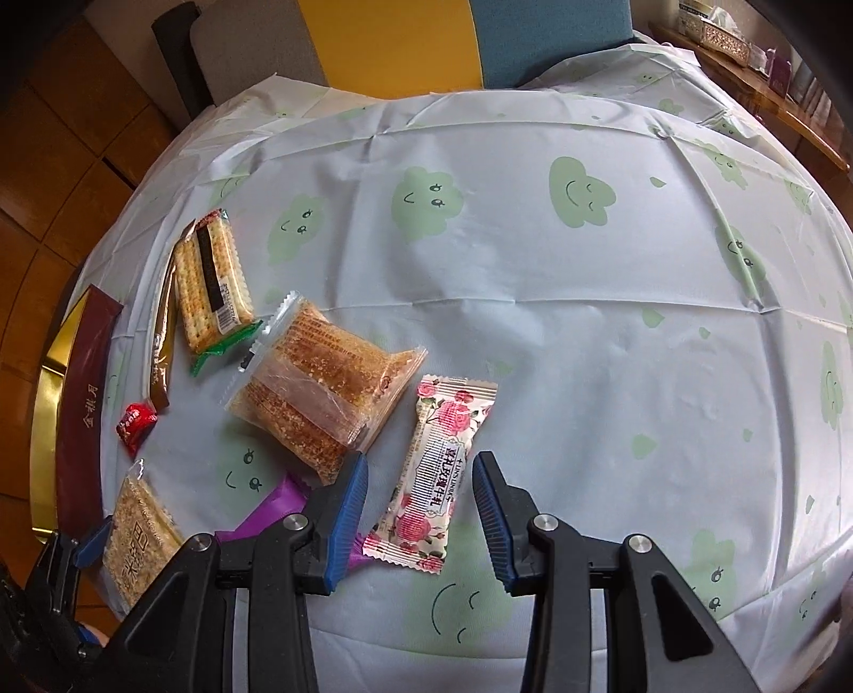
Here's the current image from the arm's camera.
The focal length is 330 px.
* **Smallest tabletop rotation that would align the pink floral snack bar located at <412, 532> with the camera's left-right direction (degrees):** 73
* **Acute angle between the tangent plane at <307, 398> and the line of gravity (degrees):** 88
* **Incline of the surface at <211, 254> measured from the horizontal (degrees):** 14
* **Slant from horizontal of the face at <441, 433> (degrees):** 8
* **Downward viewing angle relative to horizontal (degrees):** 65
